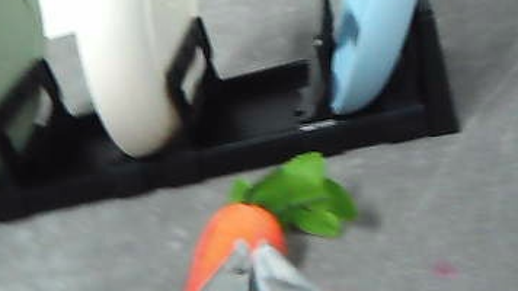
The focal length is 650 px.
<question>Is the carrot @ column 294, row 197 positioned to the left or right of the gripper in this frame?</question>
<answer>Right</answer>
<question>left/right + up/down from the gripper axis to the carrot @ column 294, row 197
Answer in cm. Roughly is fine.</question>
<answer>Right 2 cm; down 9 cm</answer>
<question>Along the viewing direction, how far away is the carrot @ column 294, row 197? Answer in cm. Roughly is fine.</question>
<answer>36 cm</answer>
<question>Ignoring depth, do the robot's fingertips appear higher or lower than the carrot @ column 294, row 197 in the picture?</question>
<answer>Lower</answer>
